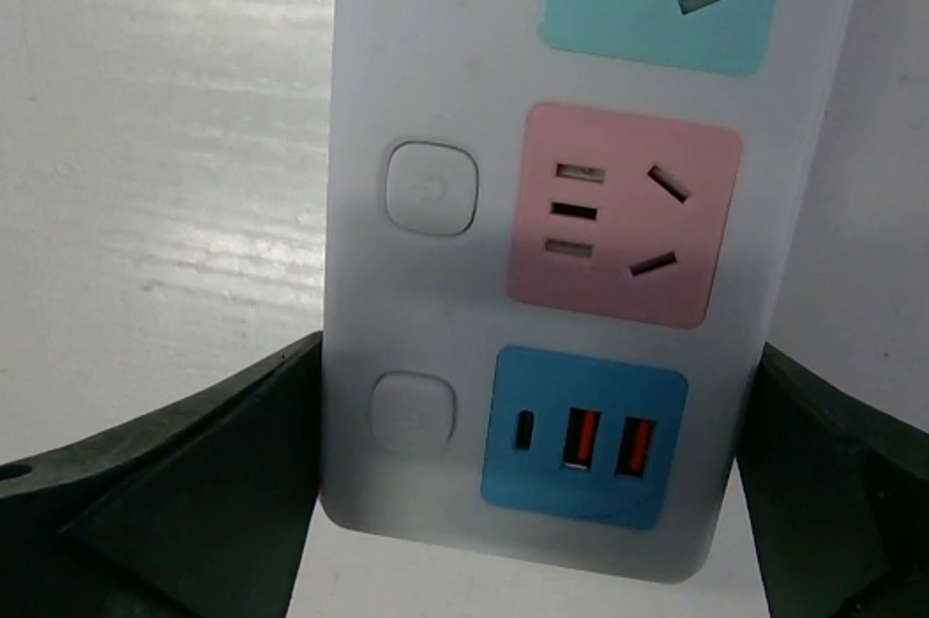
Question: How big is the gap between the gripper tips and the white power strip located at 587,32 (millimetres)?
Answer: 73

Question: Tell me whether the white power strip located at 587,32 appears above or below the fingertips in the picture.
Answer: above

